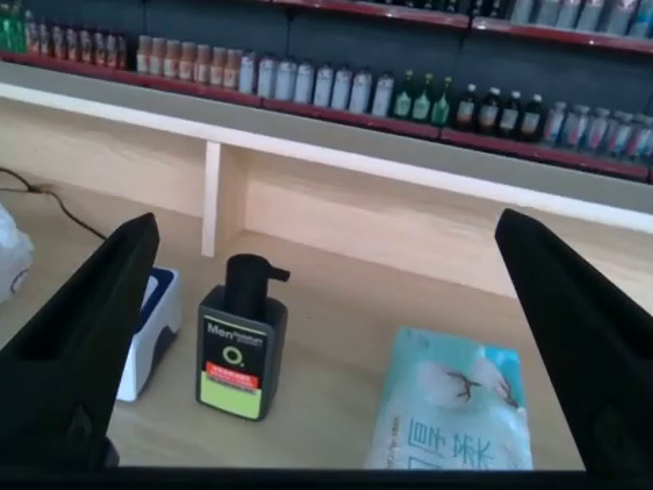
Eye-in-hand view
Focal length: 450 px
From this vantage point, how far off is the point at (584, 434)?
~89 millimetres.

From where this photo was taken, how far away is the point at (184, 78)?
~1971 millimetres.

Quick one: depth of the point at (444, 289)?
~580 millimetres.

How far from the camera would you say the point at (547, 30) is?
~1597 millimetres.

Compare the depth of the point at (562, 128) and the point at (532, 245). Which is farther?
The point at (562, 128).

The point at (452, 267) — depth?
~594 millimetres.

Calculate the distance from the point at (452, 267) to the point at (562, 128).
~1351 millimetres.

